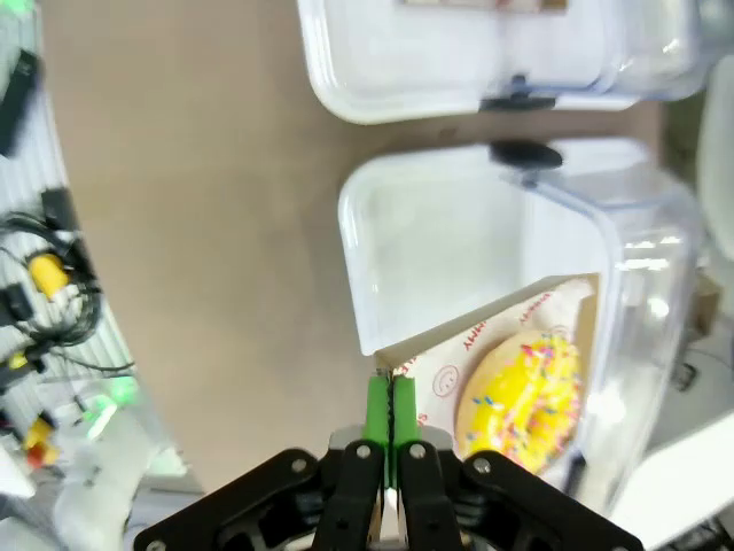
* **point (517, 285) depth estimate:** 15.6 in
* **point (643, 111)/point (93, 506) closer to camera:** Point (643, 111)
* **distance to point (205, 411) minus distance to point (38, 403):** -5.7 in
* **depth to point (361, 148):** 13.1 in
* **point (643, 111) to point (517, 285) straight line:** 8.9 in
